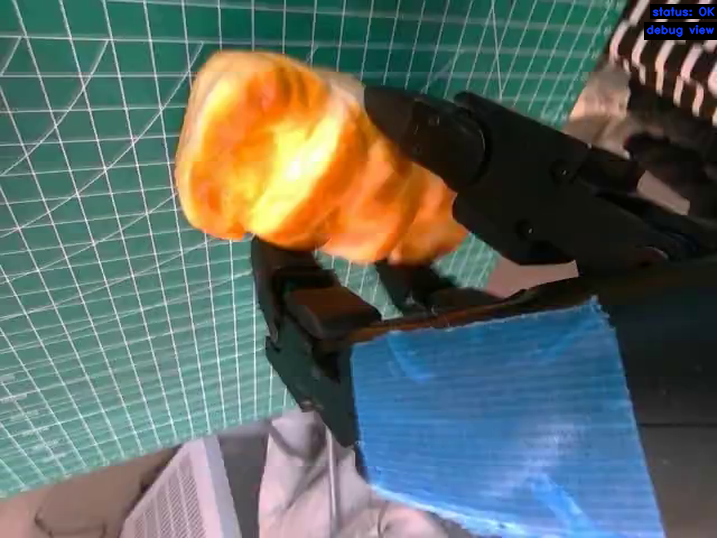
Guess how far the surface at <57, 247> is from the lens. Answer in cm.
Approximately 15.0 cm.
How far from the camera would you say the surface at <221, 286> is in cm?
It's 19.5 cm away.
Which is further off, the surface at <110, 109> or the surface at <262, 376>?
the surface at <262, 376>
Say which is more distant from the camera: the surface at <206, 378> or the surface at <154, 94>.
The surface at <206, 378> sits farther back.
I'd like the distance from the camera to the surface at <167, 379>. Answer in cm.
Estimated at 22.2 cm.
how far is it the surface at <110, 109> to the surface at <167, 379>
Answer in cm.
The distance is about 14.2 cm.
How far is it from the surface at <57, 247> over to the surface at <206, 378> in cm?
I get 11.0 cm.
